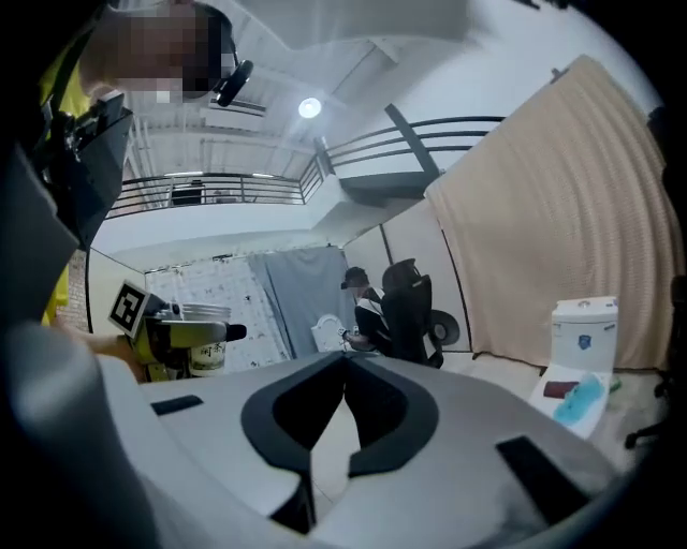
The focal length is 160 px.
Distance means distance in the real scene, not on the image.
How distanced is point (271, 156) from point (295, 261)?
4480 millimetres

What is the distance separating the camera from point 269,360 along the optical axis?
63.46 inches

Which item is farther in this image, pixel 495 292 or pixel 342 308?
pixel 342 308

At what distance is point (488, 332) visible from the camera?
1.119 meters

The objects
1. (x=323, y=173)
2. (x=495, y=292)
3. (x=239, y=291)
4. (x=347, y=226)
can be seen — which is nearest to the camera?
(x=495, y=292)

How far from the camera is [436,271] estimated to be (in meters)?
1.594

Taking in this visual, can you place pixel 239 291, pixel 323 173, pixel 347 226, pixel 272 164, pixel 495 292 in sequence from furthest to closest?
pixel 272 164 > pixel 347 226 > pixel 323 173 > pixel 239 291 > pixel 495 292

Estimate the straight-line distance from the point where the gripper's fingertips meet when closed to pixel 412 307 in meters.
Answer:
0.914

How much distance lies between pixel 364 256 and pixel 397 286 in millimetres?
1514

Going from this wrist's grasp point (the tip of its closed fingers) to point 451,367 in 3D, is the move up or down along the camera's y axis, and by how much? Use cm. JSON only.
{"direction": "down", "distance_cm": 86.4}

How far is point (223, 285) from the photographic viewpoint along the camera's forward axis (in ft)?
5.122

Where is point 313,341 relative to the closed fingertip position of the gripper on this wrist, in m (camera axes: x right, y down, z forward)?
(-0.384, 0.832, 1.844)

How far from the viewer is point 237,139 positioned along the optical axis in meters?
3.247

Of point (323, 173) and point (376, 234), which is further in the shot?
point (323, 173)

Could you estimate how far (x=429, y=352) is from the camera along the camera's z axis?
2.981 feet

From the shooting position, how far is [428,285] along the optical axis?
3.407 feet

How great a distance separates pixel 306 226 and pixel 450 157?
2.705 metres

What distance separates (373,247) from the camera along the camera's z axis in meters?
2.227

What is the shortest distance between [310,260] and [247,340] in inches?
51.82

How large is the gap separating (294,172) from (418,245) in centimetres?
560.9

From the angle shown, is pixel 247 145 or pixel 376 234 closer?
pixel 376 234

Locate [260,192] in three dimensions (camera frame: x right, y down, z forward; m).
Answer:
(-1.873, -1.775, 3.151)

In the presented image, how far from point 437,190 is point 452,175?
21.4 cm

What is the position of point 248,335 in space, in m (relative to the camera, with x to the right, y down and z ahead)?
(-1.063, 0.697, 1.574)

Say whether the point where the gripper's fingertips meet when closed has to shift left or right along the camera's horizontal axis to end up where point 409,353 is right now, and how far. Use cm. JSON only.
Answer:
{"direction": "right", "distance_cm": 40.7}

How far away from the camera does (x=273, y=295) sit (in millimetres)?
1828

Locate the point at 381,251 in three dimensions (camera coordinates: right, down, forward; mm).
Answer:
(494, -278, 2123)
